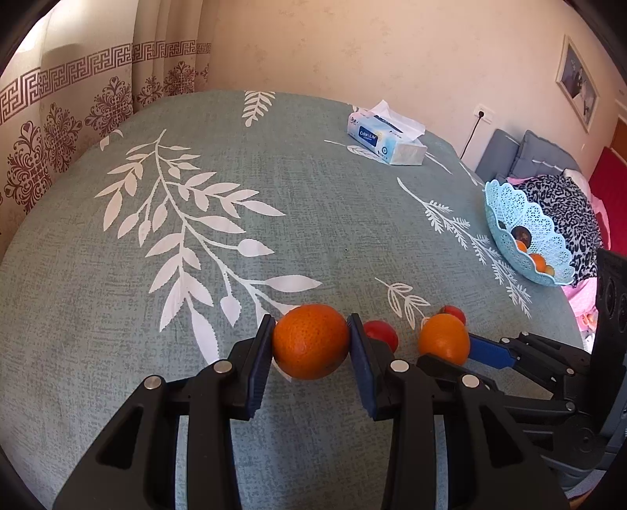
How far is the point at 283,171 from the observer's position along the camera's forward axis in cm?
27.1

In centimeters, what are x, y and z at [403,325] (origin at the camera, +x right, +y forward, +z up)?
(7.2, 17.2, -5.1)

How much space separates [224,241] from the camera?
0.621ft

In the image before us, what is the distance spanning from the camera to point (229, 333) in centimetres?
14.1

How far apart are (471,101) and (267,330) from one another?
160.2 centimetres

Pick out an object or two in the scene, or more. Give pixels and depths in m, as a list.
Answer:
- tissue pack [386,135]: 0.332 m
- orange [310,341]: 0.097 m
- table [274,188]: 0.247 m
- light blue lattice basket [510,251]: 0.238 m

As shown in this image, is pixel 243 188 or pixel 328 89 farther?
pixel 328 89

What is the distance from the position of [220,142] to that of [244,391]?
32.2 cm

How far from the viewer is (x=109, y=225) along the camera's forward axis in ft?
0.54

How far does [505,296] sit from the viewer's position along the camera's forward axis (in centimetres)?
22.0

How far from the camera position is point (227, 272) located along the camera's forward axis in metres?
0.17

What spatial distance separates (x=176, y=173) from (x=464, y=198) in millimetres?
444

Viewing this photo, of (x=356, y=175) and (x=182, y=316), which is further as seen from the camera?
(x=356, y=175)

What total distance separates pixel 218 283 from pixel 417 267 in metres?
0.18

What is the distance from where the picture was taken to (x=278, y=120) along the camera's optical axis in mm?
375

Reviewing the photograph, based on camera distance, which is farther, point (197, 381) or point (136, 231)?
point (136, 231)

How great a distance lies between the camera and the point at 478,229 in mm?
301

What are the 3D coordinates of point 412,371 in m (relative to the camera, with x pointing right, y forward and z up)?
(0.036, 0.073, -0.040)
